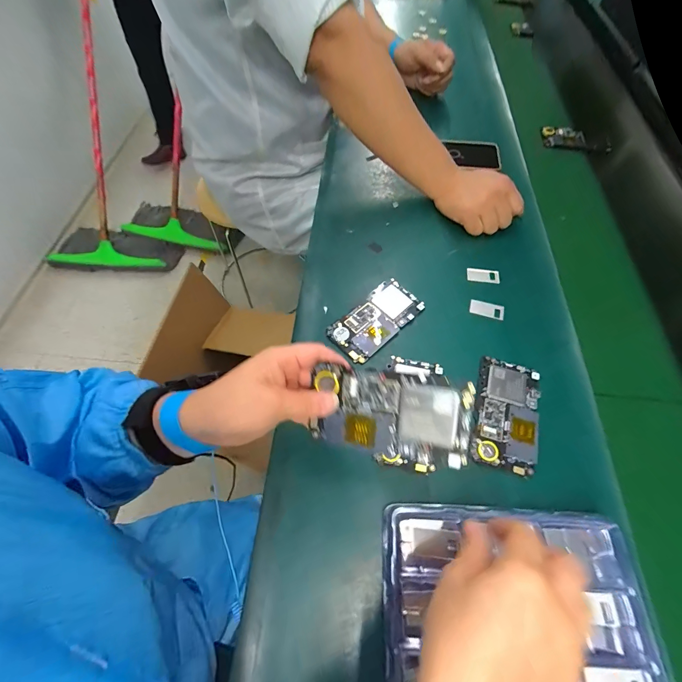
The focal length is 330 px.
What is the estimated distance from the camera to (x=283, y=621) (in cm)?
29.1

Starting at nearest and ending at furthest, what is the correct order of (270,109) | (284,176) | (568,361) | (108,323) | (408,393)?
1. (408,393)
2. (568,361)
3. (270,109)
4. (284,176)
5. (108,323)

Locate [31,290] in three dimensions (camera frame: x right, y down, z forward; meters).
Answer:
(-1.172, -0.190, 1.256)

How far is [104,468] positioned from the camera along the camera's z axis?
26.9 centimetres

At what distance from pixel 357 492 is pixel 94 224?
64.14 inches

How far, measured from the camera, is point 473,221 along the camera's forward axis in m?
0.482

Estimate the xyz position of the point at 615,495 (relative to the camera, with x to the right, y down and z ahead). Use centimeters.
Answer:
(26.9, 15.2, 32.5)

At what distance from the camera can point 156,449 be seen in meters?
0.279

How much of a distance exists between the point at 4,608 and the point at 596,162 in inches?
45.49

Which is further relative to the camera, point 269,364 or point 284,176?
point 284,176

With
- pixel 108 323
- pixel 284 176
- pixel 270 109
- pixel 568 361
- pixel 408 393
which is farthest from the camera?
pixel 108 323

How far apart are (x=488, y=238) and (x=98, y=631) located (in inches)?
22.84

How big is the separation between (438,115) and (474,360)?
567 millimetres

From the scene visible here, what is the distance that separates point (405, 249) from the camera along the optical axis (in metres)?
0.495

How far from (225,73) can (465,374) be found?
29.86 inches

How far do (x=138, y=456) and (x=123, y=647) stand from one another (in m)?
0.127

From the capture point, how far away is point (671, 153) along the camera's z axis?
2.157 feet

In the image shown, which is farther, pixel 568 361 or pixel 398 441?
pixel 568 361

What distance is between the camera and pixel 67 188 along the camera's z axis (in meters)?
1.041

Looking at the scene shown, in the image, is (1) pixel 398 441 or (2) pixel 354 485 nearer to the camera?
(1) pixel 398 441

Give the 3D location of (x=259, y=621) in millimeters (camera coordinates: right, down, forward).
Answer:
(-71, 245, 289)

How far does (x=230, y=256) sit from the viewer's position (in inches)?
52.66

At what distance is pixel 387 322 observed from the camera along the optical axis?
427mm
